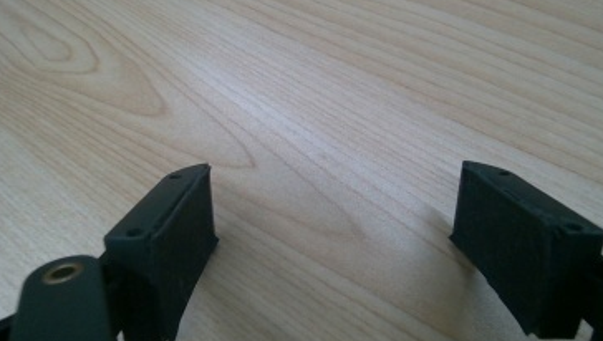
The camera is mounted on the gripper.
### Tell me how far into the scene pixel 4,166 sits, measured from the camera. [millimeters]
About 118 millimeters

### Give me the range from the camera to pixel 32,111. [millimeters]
About 128 millimeters

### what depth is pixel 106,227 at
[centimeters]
About 10.8 centimeters

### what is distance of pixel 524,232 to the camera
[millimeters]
About 66 millimeters

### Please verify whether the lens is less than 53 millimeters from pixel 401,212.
No

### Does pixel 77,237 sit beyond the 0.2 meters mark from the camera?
No

